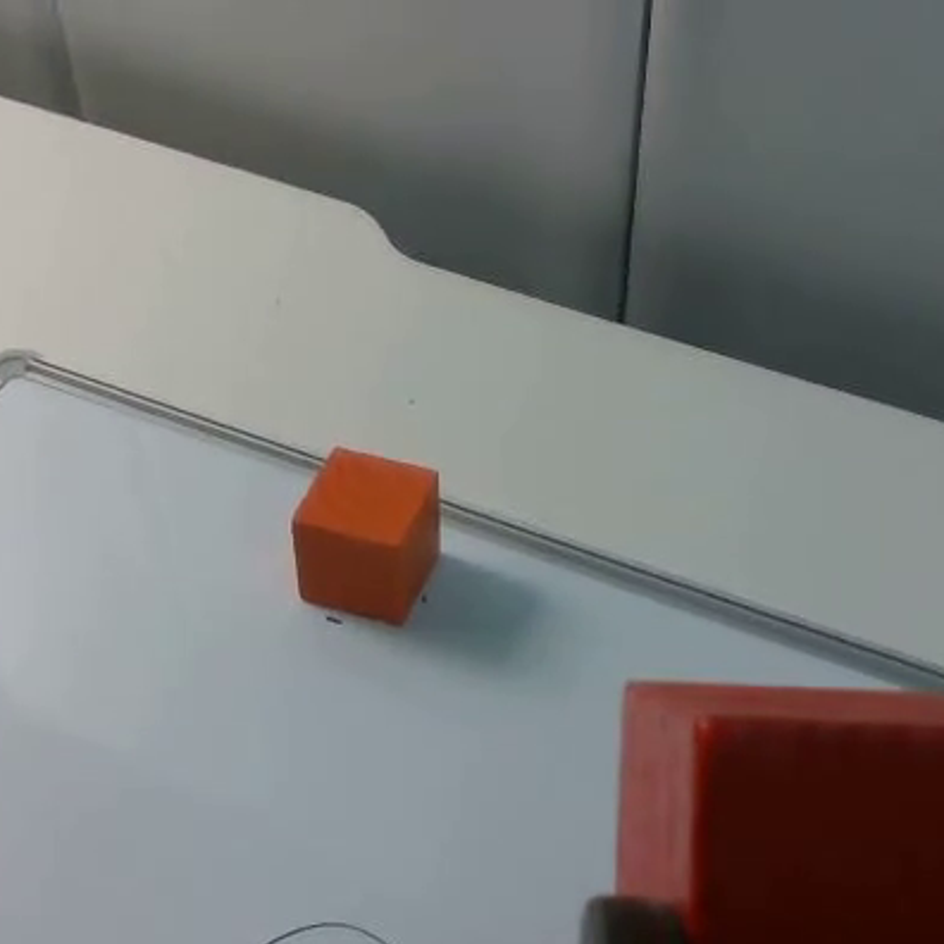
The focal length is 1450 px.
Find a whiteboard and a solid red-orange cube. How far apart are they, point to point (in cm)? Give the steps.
Whiteboard: at (48, 756), depth ≈ 59.3 cm
Solid red-orange cube: at (365, 518), depth ≈ 59.9 cm
Offset across the image ≈ 16.2 cm
Depth offset = 59.9 − 59.3 = 0.6 cm
Straight-line distance = √(offset across the image² + depth offset²) = √(16.2² + 0.6²) = 16.2 cm
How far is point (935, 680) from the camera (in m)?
0.607
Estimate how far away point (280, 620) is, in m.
0.633
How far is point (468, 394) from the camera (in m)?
0.729
